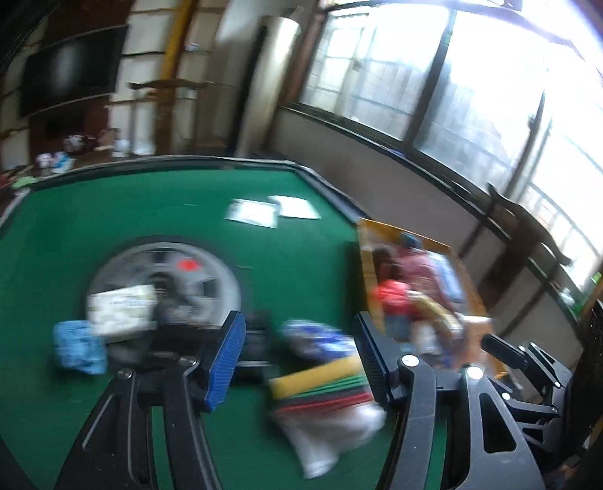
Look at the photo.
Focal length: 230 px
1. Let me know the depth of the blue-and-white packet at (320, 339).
Approximately 22.1 cm
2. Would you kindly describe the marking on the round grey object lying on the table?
It has a small red patch on its grey surface.
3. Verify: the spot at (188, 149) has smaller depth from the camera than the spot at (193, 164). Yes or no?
No
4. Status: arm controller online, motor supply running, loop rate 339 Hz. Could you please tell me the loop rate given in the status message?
339 Hz
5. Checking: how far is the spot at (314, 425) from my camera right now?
Approximately 15.9 cm
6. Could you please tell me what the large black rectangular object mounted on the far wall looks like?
A television screen
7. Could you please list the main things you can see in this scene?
Green table, filled box, round grey object, packets, papers, chair, windows, wall screen, gripper fingers
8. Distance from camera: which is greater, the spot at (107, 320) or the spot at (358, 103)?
The spot at (358, 103)
